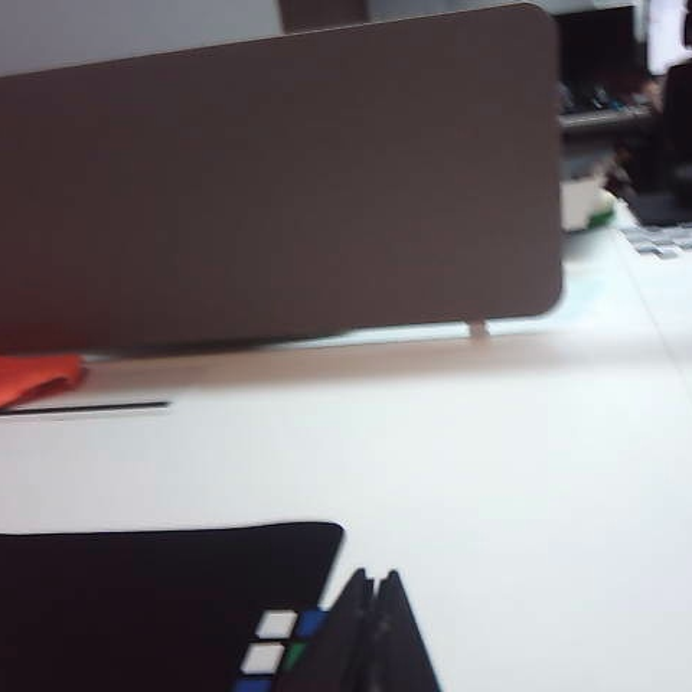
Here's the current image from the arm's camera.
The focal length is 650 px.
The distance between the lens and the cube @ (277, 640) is 29.9 centimetres.
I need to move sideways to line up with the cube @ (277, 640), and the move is 6.8 centimetres left.
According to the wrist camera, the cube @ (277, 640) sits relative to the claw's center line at 18.9 centimetres down.
